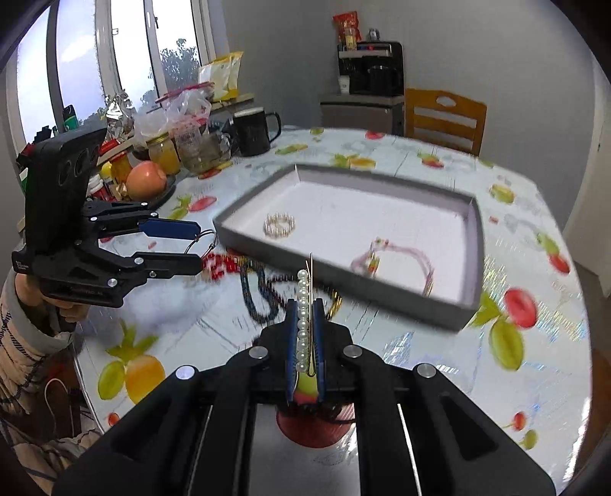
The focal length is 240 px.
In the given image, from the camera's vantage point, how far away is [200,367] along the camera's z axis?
17.0cm

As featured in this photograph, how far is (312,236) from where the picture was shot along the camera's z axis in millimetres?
281

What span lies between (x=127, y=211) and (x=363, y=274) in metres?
0.228

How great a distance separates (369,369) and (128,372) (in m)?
0.229

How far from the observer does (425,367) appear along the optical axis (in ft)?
0.213

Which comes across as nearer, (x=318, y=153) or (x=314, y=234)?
(x=314, y=234)

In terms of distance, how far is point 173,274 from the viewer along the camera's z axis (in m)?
0.152

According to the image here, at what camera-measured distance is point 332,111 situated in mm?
1053

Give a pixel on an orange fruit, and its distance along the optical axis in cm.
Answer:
(146, 179), 37.9 cm

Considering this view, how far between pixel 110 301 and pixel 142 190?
369 millimetres

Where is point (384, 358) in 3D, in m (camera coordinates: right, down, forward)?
(0.064, 0.083, 0.160)

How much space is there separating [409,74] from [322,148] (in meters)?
1.020

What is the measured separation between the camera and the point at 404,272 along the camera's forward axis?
21.9 cm

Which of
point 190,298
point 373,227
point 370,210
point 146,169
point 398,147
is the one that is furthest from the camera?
point 398,147

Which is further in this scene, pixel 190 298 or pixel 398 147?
pixel 398 147

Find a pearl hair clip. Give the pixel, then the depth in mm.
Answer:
[303, 316], 109 mm

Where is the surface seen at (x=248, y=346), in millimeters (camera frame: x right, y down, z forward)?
(-46, 81, 184)

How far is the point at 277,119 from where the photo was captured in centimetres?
52.3

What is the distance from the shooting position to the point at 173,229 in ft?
0.635
